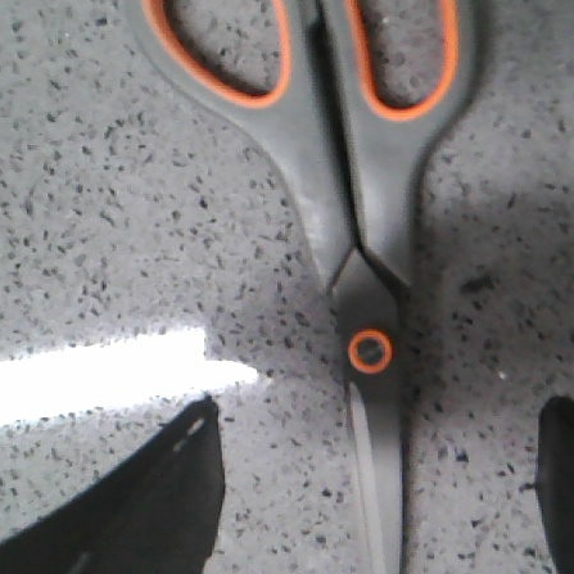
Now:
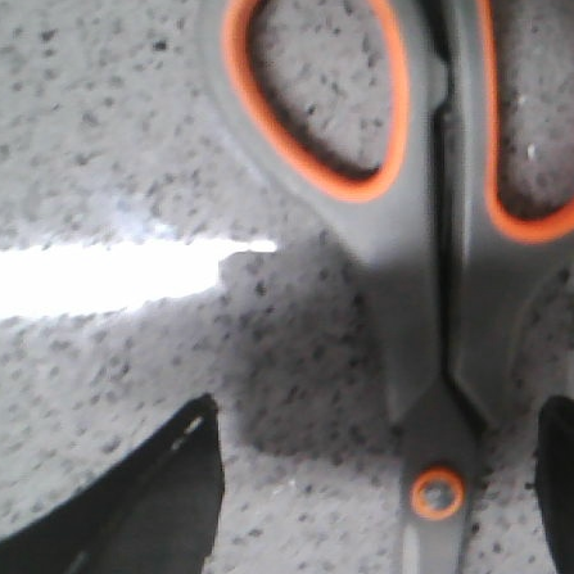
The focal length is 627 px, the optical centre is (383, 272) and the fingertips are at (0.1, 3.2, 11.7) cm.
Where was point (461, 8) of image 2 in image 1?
out of view
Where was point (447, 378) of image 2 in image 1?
[361, 249]
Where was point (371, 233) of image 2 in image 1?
[277, 133]
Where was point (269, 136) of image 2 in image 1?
[185, 67]
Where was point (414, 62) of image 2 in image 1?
out of view
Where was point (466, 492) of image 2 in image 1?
[394, 349]
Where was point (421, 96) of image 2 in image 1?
[298, 19]
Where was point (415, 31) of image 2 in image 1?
out of view
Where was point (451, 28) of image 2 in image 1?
out of view
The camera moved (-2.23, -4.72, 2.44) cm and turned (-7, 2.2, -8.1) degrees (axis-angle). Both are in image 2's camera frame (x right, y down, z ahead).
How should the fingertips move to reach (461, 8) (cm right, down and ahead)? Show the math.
Match in image 1: out of view, so can't triangulate
Estimated depth ≈ 11.2 cm
Right of the camera = (x − centre x) × depth / focal length = (461 − 383) × 11.2 / 627 = 1.4 cm
Down from the camera = (y − centre y) × depth / focal length = (8 − 272) × 11.2 / 627 = -4.7 cm
From the fingertips = (right, down, depth) − fingertips = (1.4, -4.7, 11.2) − (0.1, 3.2, 11.7) = (1.3, -7.9, -0.5) cm
Between the fingers? no
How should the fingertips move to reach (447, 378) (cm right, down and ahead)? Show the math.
Match in image 1: (361, 249)
Lens distortion: small
Corrected for the turn = (361, 249) rotated by (7, -2.2, 8.1) degrees = (345, 167)
Parallax in y = 167 − 378 = -211 px
Pixels from centre = 167 − 272 = -105 px
Depth = (focal length × move down − pixels from centre × move ahead) / parallax = (627 × (-4.72) − (-105) × 2.44) / (-211) = (-2959.44 − (-256.2)) / (-211) = -2703.24 / (-211) = 12.8 cm
Right of the camera = (x − centre x) × depth / focal length = (447 − 383) × 12.8 / 627 = 1.3 cm
Down from the camera = (y − centre y) × depth / focal length = (378 − 272) × 12.8 / 627 = 2.2 cm
From the fingertips = (right, down, depth) − fingertips = (1.3, 2.2, 12.8) − (0.1, 3.2, 11.7) = (1.2, -1.0, 1.1) cm
Between the fingers? maybe
